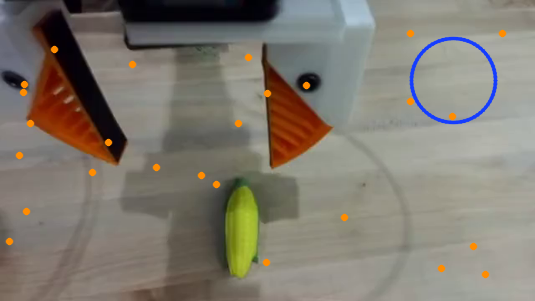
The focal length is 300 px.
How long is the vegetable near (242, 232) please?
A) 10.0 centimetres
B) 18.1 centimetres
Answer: A
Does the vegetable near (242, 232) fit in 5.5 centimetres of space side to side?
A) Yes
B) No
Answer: A
